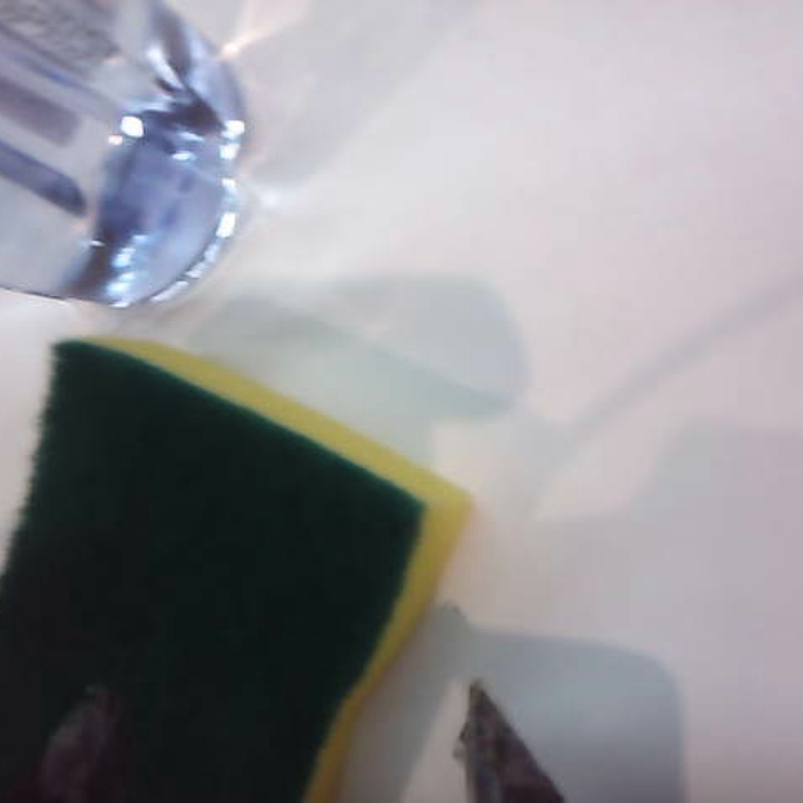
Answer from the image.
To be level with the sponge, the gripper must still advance 2.7 cm.
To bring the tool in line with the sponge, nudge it left.
